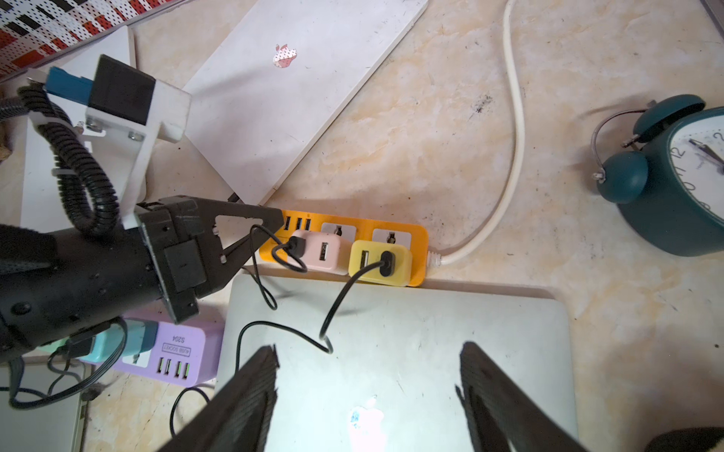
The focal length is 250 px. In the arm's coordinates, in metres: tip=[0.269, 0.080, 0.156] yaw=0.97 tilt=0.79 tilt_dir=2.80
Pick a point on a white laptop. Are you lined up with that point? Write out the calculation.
White laptop: at (298, 98)
Going straight down, the gripper lands at: (402, 333)
Offset right in the picture ~ -0.113 m
Offset up in the picture ~ 0.237 m
Picture right, in the arm's axes = (cos(yaw), sin(yaw)) = (cos(0.97), sin(0.97)) = (0.565, 0.825)
Picture up, in the arm's axes = (-sin(yaw), cos(yaw)) = (-0.825, 0.565)
Move = offset right * picture right + offset up * picture up = -0.113 * (0.565, 0.825) + 0.237 * (-0.825, 0.565) = (-0.259, 0.041) m
New position = tip + move = (0.269, 0.080) + (-0.259, 0.041) = (0.010, 0.121) m
Distance to move = sqrt((-0.259)**2 + 0.041**2) = 0.262 m
Lined up (within 0.02 m)? 0.262 >= 0.02, so no
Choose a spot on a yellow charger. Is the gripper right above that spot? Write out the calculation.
Yellow charger: at (375, 256)
Going straight down, the gripper lands at: (402, 333)
Offset right in the picture ~ -0.010 m
Offset up in the picture ~ 0.051 m
Picture right, in the arm's axes = (cos(yaw), sin(yaw)) = (cos(0.97), sin(0.97)) = (0.565, 0.825)
Picture up, in the arm's axes = (-sin(yaw), cos(yaw)) = (-0.825, 0.565)
Move = offset right * picture right + offset up * picture up = -0.010 * (0.565, 0.825) + 0.051 * (-0.825, 0.565) = (-0.048, 0.021) m
New position = tip + move = (0.269, 0.080) + (-0.048, 0.021) = (0.221, 0.101) m
Distance to move = sqrt((-0.048)**2 + 0.021**2) = 0.052 m
Lined up (within 0.02 m)? 0.052 >= 0.02, so no
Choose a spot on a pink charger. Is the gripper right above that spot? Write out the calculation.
Pink charger: at (319, 251)
Going straight down, the gripper lands at: (402, 333)
Offset right in the picture ~ -0.051 m
Offset up in the picture ~ 0.056 m
Picture right, in the arm's axes = (cos(yaw), sin(yaw)) = (cos(0.97), sin(0.97)) = (0.565, 0.825)
Picture up, in the arm's axes = (-sin(yaw), cos(yaw)) = (-0.825, 0.565)
Move = offset right * picture right + offset up * picture up = -0.051 * (0.565, 0.825) + 0.056 * (-0.825, 0.565) = (-0.075, -0.010) m
New position = tip + move = (0.269, 0.080) + (-0.075, -0.010) = (0.194, 0.070) m
Distance to move = sqrt((-0.075)**2 + (-0.010)**2) = 0.076 m
Lined up (within 0.02 m)? 0.076 >= 0.02, so no
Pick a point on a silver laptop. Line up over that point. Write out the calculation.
Silver laptop: at (489, 332)
Going straight down, the gripper lands at: (402, 333)
Offset right in the picture ~ 0.068 m
Offset up in the picture ~ 0.003 m
Picture right, in the arm's axes = (cos(yaw), sin(yaw)) = (cos(0.97), sin(0.97)) = (0.565, 0.825)
Picture up, in the arm's axes = (-sin(yaw), cos(yaw)) = (-0.825, 0.565)
Move = offset right * picture right + offset up * picture up = 0.068 * (0.565, 0.825) + 0.003 * (-0.825, 0.565) = (0.036, 0.058) m
New position = tip + move = (0.269, 0.080) + (0.036, 0.058) = (0.305, 0.138) m
Distance to move = sqrt(0.036**2 + 0.058**2) = 0.068 m
Lined up to begin with (within 0.02 m)? 0.068 >= 0.02, so no
